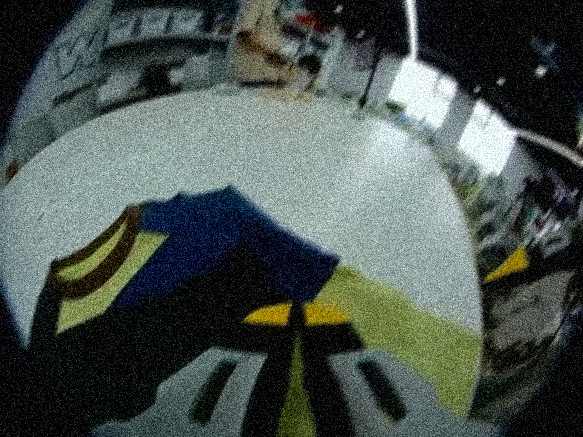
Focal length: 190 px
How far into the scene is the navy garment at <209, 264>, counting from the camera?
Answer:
14 cm
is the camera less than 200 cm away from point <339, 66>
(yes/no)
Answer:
no
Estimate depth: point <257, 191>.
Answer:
23 cm
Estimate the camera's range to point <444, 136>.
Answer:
390 cm
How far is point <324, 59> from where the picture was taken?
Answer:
323 cm
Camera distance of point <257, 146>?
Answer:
32 cm
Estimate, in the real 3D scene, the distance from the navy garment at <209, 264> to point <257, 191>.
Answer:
11 cm
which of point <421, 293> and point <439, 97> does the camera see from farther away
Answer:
point <439, 97>
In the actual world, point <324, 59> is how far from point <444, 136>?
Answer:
380 cm
